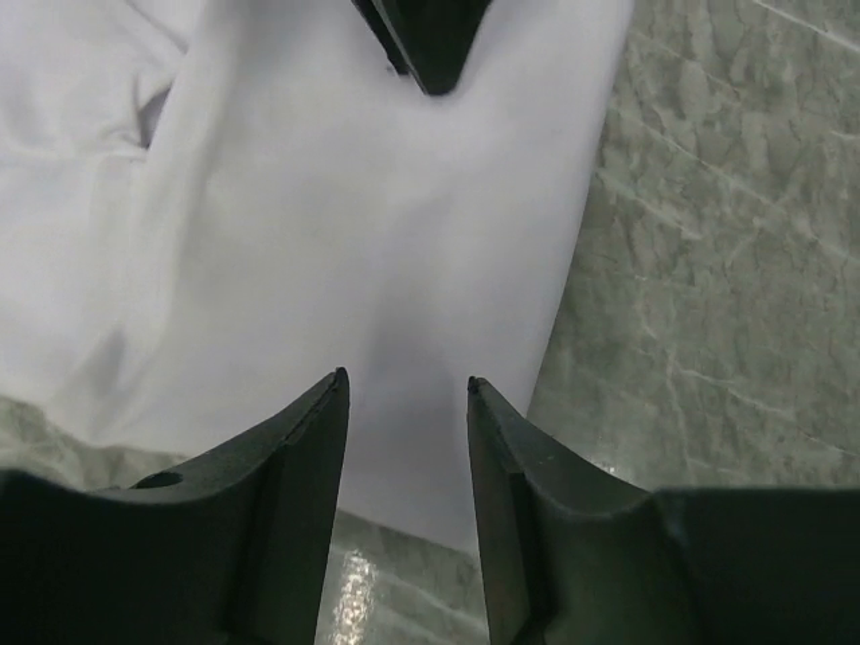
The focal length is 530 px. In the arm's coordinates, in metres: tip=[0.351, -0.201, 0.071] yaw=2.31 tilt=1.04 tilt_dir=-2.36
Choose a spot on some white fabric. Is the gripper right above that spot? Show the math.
White fabric: pixel (315, 218)
Where the gripper would land: (420, 392)
Error right in the image: about -0.042 m
Error up in the image: about 0.067 m
Image right, in the arm's axes = (cos(yaw), sin(yaw)) = (cos(2.31), sin(2.31)) = (-0.674, 0.739)
Image up, in the arm's axes = (-sin(yaw), cos(yaw)) = (-0.739, -0.674)
Move = error right * image right + error up * image up = -0.042 * (-0.674, 0.739) + 0.067 * (-0.739, -0.674) = (-0.021, -0.076) m
New position = tip + move = (0.351, -0.201) + (-0.021, -0.076) = (0.330, -0.277) m
Length of the move = sqrt((-0.021)^2 + (-0.076)^2) = 0.079 m
Lined up (within 0.02 m)? 0.079 >= 0.02, so no
